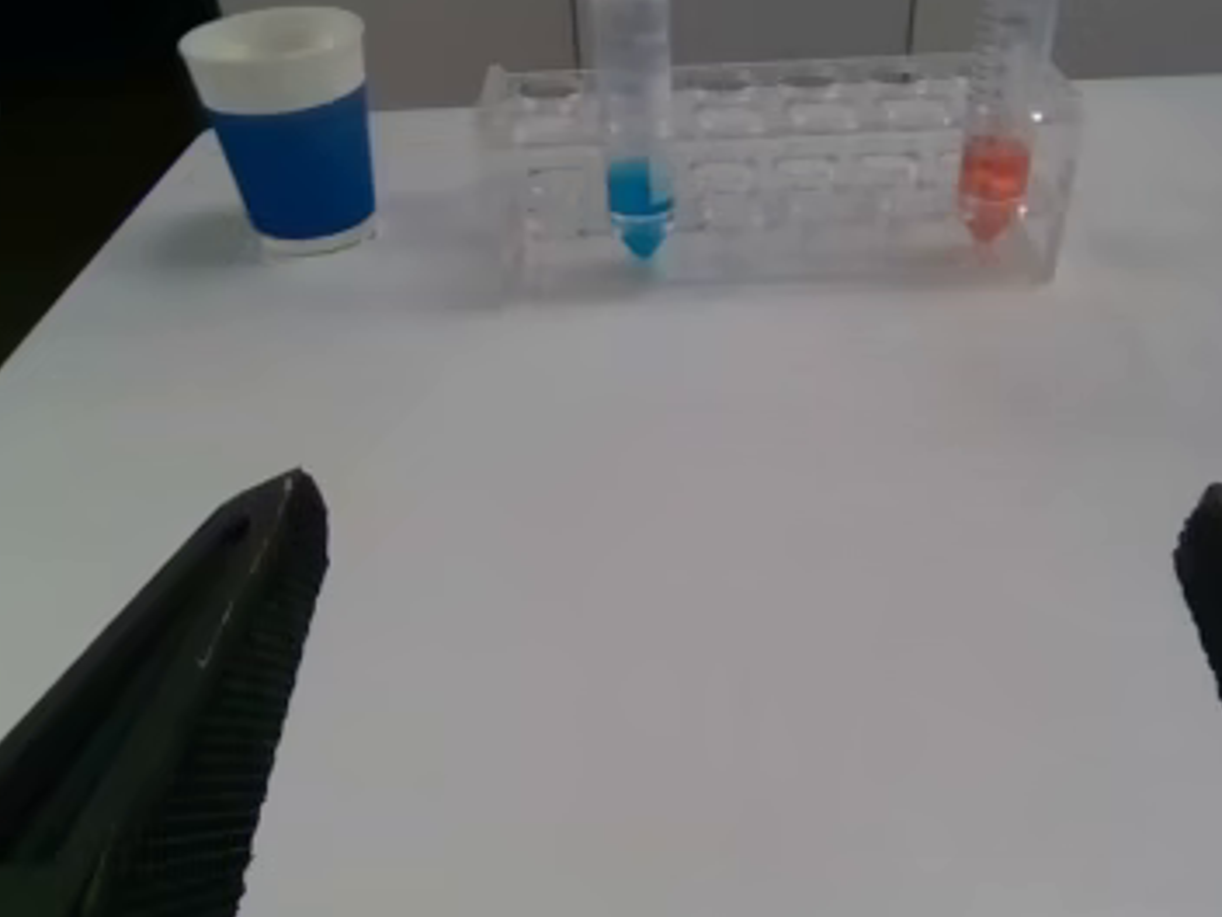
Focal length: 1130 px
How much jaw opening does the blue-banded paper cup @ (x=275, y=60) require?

6.3cm or so.

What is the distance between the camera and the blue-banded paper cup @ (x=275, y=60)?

I'd say 45.8cm.

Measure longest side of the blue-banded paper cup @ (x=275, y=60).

Somewhere around 10.5cm.

